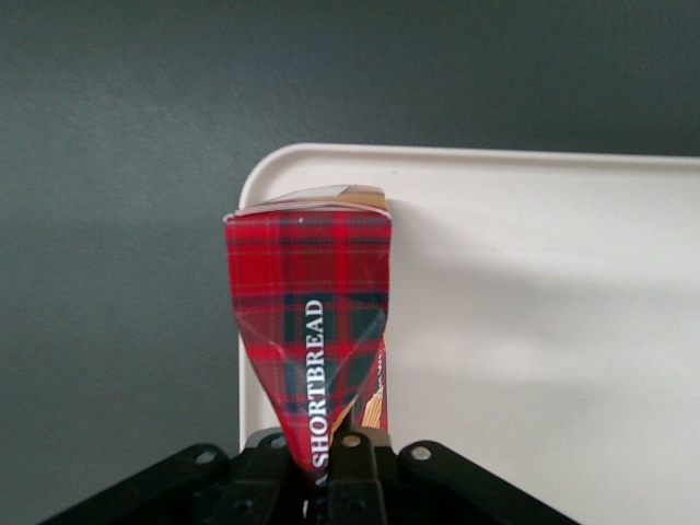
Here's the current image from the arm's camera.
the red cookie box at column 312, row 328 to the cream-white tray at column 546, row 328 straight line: 0.162 metres
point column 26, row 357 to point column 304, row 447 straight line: 0.209 metres
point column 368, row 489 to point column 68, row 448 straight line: 0.231 metres
